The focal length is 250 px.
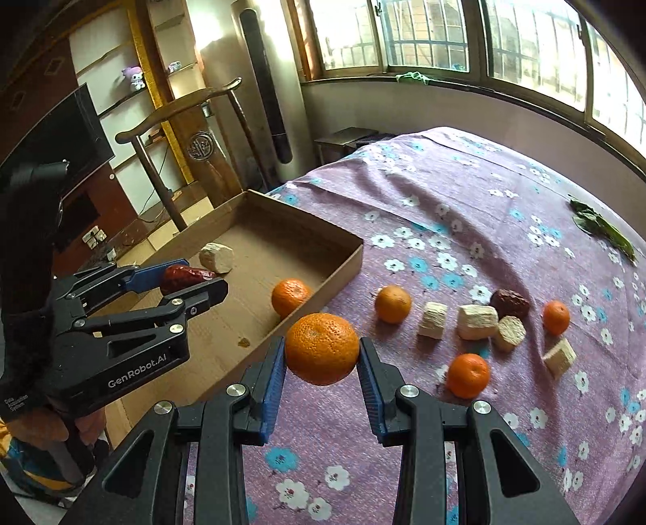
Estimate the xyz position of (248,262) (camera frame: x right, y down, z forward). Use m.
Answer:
(-0.083, -0.019, 0.284)

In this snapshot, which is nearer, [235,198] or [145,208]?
[235,198]

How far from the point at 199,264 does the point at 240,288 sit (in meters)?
0.085

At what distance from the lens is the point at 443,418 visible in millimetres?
64

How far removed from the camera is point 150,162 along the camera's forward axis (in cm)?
55.2

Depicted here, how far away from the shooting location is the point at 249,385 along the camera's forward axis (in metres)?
0.081

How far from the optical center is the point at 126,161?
130.5 centimetres

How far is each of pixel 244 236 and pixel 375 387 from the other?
28.4 centimetres

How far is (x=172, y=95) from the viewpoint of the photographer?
1182 millimetres

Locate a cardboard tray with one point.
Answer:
(343, 259)

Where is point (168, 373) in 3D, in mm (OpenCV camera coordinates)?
(-152, 96, 204)

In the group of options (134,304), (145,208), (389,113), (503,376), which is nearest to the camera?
(503,376)

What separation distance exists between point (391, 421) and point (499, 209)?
0.365 m

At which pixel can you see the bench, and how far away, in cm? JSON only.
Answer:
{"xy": [464, 194], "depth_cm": 32.5}

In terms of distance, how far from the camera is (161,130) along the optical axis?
1337mm

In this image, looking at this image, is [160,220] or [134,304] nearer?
[134,304]

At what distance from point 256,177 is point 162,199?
1567 millimetres

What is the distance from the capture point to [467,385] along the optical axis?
14.2 cm

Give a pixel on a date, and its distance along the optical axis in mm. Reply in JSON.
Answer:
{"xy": [510, 303], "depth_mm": 173}

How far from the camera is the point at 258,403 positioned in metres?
0.071
